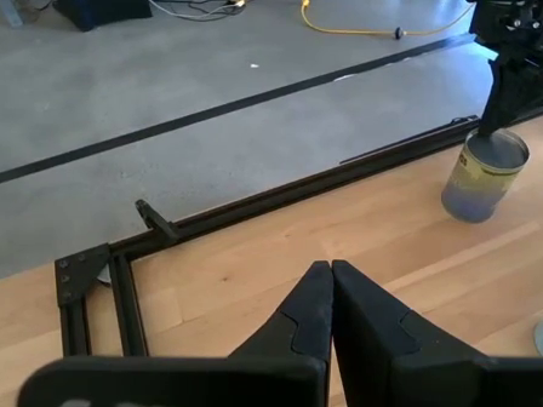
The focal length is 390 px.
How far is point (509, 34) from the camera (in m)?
0.38
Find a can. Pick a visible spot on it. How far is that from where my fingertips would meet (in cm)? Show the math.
Where the fingertips would meet: at (325, 278), depth ≈ 11.0 cm
Can: at (495, 153), depth ≈ 43.5 cm
Forward = object depth − fingertip depth = 43.5 − 11.0 = 32.5 cm
Right of the fingertips ≈ 21.9 cm
Down from the fingertips ≈ -8.2 cm
Straight-line distance = √(forward² + right² + down²) = √(32.5² + 21.9² + (-8.2)²) = 40.0 cm
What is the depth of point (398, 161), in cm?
54.9
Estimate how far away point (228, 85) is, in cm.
207.1
